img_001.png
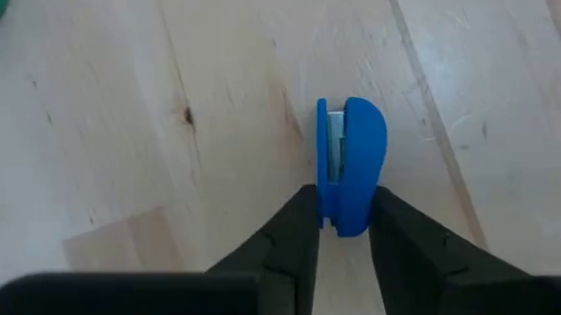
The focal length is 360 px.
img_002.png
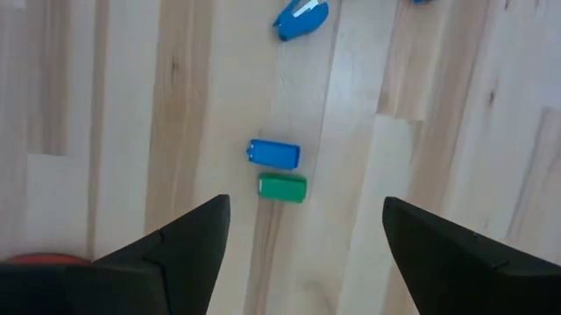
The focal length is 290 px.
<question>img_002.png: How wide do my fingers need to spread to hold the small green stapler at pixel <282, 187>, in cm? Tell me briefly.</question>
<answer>Looks like 2.2 centimeters.</answer>
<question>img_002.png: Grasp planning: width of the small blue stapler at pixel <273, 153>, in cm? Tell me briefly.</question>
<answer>About 1.9 centimeters across.</answer>
